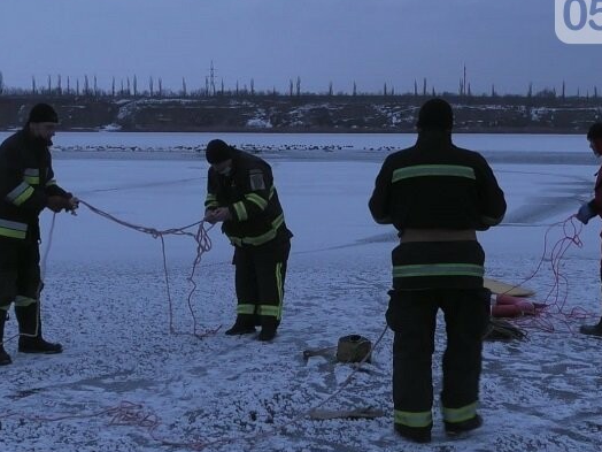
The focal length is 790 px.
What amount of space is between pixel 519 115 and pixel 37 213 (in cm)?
6917

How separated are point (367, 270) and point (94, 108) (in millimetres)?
69082

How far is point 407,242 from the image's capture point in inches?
148

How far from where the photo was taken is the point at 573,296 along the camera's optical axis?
701cm

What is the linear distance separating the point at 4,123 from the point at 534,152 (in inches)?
2020

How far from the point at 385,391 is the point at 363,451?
0.85 m

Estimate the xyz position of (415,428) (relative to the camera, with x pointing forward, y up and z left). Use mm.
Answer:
(3747, -957, -541)

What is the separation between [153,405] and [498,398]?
1.88 meters

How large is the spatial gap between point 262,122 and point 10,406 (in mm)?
65957

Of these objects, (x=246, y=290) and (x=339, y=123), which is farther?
(x=339, y=123)

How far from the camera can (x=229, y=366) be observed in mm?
4960

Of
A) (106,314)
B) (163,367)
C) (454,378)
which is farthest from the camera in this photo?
(106,314)

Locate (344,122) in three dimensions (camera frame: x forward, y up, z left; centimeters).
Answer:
(7103, 927, -386)

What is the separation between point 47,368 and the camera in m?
4.93

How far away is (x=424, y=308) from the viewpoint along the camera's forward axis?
3.74 meters

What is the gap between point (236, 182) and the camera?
5.59 m

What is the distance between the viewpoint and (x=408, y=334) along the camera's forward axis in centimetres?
373

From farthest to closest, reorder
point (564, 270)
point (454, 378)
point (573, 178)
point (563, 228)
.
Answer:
point (573, 178)
point (563, 228)
point (564, 270)
point (454, 378)

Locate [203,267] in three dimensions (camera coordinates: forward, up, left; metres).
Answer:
(8.42, -0.44, 1.04)

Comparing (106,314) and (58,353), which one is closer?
(58,353)

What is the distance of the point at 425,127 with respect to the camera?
3.72 meters

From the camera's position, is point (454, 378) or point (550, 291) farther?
point (550, 291)

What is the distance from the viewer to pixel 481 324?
3.80 m
